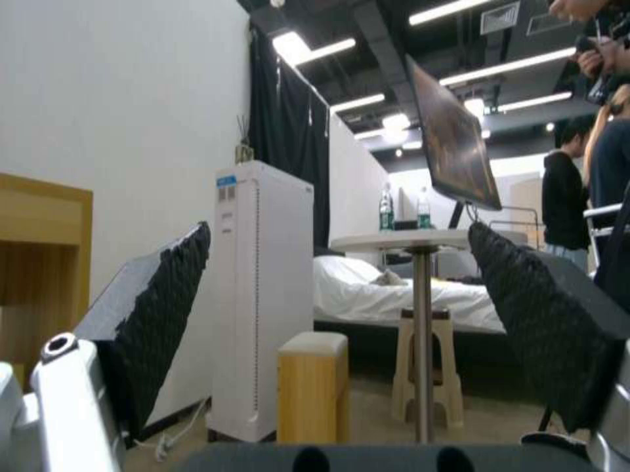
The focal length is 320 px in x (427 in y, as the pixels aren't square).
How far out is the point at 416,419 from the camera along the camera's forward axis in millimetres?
1108

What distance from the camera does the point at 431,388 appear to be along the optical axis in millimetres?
1094

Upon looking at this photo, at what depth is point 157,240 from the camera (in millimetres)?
1655
